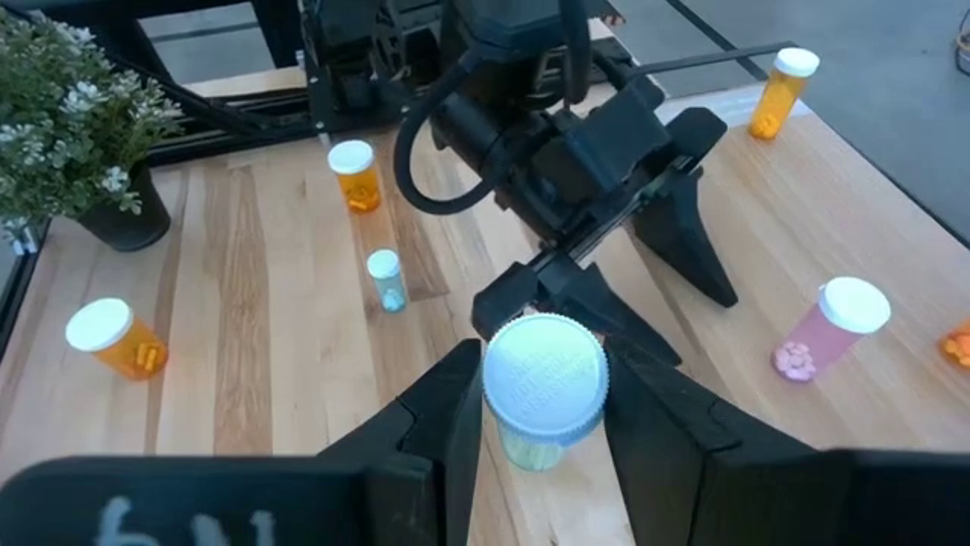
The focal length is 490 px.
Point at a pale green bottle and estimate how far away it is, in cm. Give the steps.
Pixel: (541, 396)
Endpoints: (525, 316), (570, 447)
Size in pixels = √((570 − 525)² + (447 − 316)²) = 139 px
Actual size ≈ 2.7 cm
Distance from the camera = focal length × actual size ÷ size in pixels = 490 × 2.7 ÷ 139 = 9.5 cm
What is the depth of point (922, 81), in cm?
213.6
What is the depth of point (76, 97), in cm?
37.0
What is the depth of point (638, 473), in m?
0.081
